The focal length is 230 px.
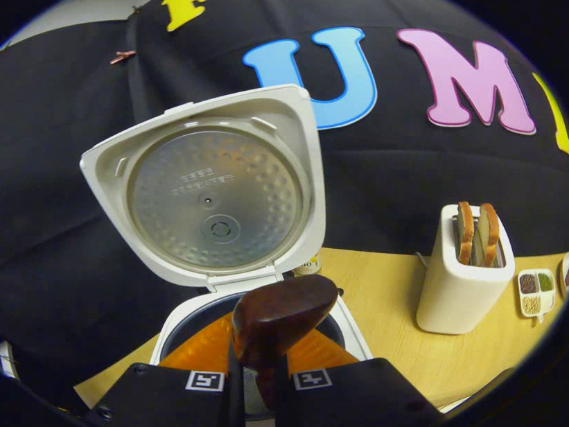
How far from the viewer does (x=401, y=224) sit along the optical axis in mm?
536

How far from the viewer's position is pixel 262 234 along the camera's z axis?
0.253m

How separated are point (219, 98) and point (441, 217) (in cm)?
39.8

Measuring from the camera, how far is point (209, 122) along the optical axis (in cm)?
16.6

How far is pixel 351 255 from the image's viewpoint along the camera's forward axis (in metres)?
0.554

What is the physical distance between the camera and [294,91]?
0.531 feet

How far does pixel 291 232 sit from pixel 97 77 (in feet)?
2.818

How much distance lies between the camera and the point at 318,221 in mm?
240

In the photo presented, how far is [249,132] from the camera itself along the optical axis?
0.586ft

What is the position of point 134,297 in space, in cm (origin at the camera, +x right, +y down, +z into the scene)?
(-68.7, 45.4, 80.4)

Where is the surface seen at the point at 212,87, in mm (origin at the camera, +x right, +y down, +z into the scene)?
(-184, -392, 494)

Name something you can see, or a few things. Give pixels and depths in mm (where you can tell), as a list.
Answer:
- pot [195,322]: 242 mm
- table [392,319]: 336 mm
- lid [212,194]: 212 mm
- white toaster [465,277]

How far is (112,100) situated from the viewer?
48.7 cm

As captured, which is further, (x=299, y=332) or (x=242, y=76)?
(x=242, y=76)

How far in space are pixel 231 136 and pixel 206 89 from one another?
471 millimetres

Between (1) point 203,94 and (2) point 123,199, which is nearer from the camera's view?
(2) point 123,199

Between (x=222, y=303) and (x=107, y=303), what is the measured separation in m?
0.914

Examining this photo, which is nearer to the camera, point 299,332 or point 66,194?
point 299,332
